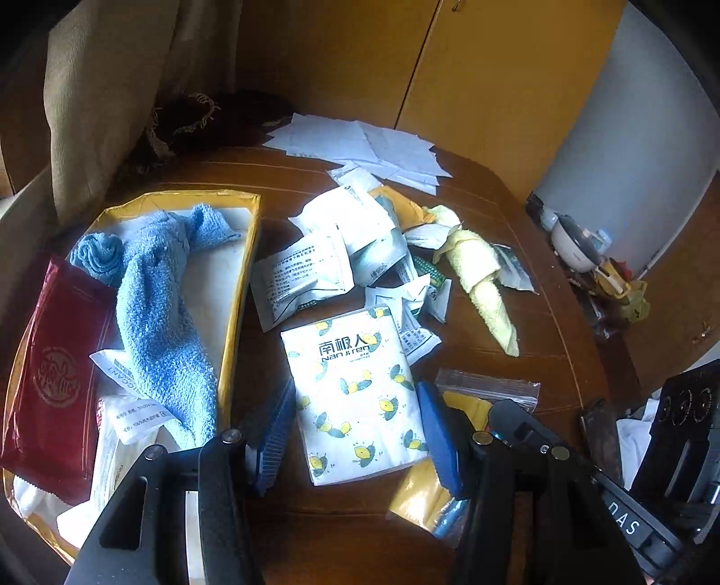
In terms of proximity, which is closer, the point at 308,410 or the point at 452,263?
the point at 308,410

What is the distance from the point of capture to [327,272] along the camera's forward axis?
0.203 m

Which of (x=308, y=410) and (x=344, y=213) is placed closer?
(x=308, y=410)

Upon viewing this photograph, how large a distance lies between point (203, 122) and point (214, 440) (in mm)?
475

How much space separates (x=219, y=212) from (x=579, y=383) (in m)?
0.432

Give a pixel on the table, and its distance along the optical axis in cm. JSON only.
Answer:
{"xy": [531, 342], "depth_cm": 26.1}

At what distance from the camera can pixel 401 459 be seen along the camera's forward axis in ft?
0.334

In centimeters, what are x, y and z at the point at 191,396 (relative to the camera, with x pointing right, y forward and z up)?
(-7.7, 11.0, -4.1)

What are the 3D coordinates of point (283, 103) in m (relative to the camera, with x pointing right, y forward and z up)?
(-0.156, 0.464, 0.449)

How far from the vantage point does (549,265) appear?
0.381 m

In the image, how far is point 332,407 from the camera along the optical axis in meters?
0.113

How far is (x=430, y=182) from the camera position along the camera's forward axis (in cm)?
41.7

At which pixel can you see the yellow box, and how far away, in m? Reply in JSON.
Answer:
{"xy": [234, 315], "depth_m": 0.144}

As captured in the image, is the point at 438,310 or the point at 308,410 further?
the point at 438,310

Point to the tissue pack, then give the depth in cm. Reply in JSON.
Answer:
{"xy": [356, 396], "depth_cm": 11.4}

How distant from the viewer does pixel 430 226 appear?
10.42 inches

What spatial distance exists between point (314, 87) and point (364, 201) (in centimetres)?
47.2

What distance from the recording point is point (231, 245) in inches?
8.98

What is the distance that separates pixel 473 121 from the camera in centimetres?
49.8

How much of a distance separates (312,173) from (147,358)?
321 mm
